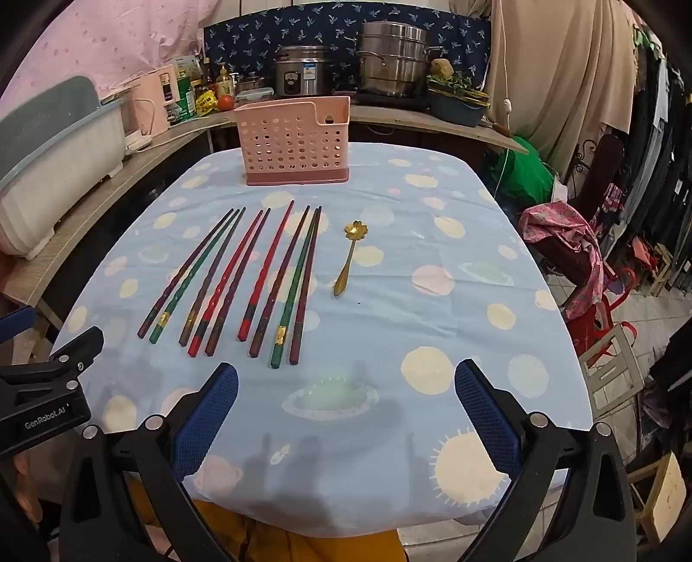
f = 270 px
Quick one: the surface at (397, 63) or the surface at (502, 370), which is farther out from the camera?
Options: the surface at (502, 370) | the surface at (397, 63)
the surface at (397, 63)
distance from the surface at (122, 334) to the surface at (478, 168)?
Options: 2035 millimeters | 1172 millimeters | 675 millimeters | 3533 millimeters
1172 millimeters
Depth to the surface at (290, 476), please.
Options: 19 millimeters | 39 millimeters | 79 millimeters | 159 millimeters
159 millimeters
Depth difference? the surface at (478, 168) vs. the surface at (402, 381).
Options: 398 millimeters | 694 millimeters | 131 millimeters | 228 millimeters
694 millimeters
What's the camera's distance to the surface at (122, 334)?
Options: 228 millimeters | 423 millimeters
228 millimeters
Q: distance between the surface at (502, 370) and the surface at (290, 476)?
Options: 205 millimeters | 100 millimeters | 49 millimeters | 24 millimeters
205 millimeters
